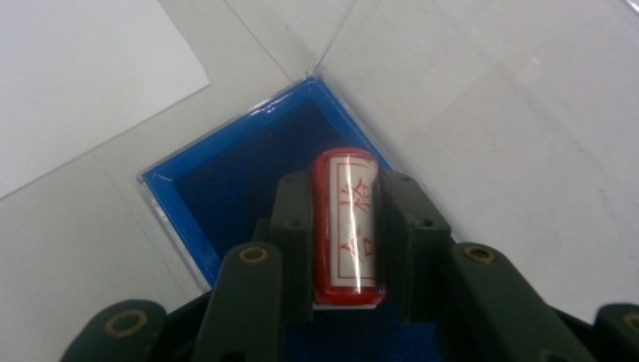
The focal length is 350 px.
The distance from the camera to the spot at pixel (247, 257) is 71 millimeters.
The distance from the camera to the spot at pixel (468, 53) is 185 millimeters.
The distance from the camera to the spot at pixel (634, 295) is 156 millimeters.
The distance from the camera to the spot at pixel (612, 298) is 155 millimeters.
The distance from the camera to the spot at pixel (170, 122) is 154 millimeters.
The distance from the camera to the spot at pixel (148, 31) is 166 millimeters.
